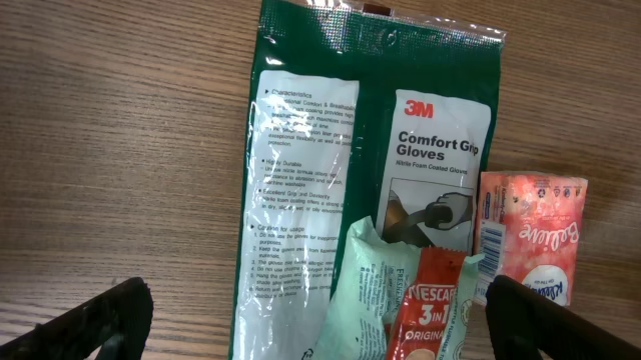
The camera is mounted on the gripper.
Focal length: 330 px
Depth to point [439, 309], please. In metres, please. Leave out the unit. 0.133
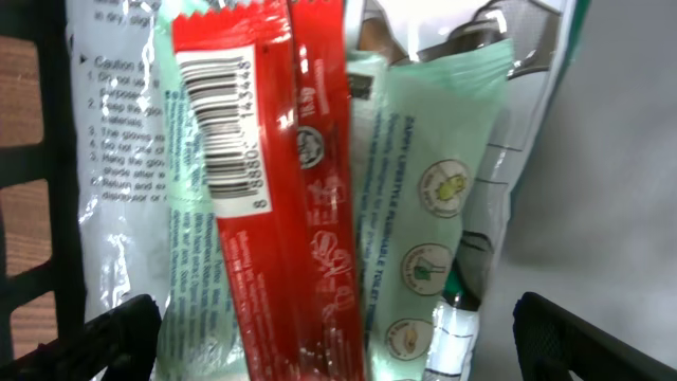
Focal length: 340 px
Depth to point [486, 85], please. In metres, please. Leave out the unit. 0.074
